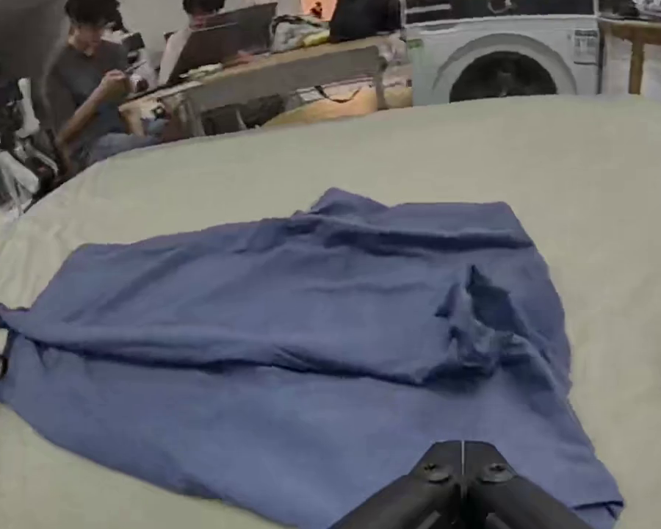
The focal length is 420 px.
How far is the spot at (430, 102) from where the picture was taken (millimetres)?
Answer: Roughly 1245 mm.
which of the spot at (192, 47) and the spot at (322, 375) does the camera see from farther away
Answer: The spot at (192, 47).
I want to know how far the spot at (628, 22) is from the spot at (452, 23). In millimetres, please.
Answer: Roughly 526 mm.
